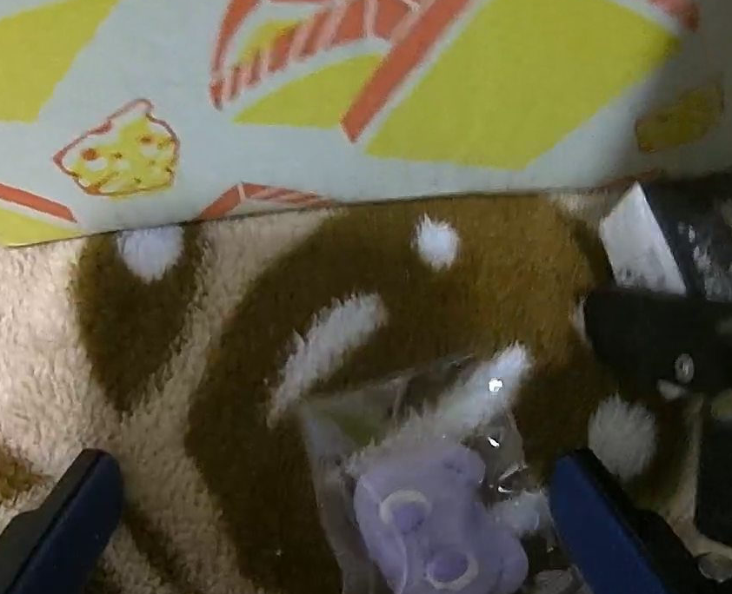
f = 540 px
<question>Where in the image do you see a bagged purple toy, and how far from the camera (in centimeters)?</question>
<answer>(430,553), 10 centimetres</answer>
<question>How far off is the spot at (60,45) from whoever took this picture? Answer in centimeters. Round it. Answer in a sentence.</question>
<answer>The distance from the camera to the spot at (60,45) comes out to 7 centimetres.</answer>
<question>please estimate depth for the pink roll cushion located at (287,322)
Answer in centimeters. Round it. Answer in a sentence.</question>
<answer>No pink roll cushion in view, so I can't say.</answer>
